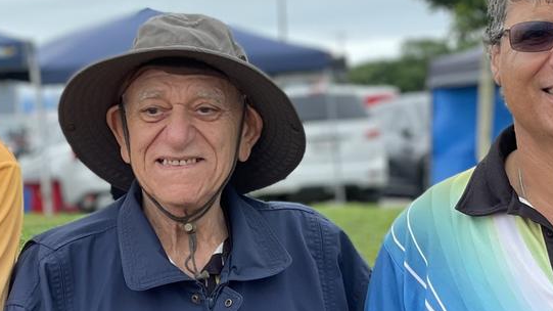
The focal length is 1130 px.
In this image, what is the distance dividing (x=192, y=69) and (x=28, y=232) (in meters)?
6.31

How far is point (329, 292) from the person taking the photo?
2457 mm

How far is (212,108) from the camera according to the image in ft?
7.90

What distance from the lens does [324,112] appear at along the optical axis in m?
15.0

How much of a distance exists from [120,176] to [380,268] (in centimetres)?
68

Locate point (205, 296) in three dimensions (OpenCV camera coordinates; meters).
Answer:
(-0.15, 0.29, 2.31)

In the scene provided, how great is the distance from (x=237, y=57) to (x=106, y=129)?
0.39 meters

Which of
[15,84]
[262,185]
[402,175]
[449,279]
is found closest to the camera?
[449,279]

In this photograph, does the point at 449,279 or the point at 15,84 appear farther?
the point at 15,84

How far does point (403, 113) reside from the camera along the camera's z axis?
1775cm

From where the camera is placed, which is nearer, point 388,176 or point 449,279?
point 449,279

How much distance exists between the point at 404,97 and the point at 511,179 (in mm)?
16960

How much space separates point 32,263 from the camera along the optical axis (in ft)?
7.51

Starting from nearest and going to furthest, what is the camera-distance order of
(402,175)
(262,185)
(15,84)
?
(262,185) → (15,84) → (402,175)

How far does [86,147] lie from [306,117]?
40.3 ft

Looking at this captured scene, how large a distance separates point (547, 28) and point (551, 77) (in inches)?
3.8

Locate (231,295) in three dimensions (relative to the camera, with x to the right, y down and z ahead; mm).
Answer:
(-92, 284, 2296)

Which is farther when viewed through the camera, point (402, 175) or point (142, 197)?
point (402, 175)

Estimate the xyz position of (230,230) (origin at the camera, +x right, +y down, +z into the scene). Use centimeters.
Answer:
(-10, 17, 248)

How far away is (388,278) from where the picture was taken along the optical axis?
2.30 m

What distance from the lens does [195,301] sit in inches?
90.4

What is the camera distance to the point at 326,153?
563 inches

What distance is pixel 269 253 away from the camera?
7.84 ft
